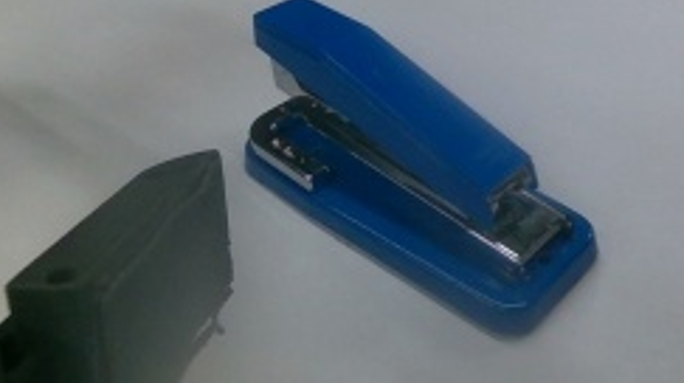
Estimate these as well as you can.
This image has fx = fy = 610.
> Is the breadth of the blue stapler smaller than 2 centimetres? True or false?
false
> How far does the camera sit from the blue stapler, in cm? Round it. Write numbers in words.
twenty centimetres
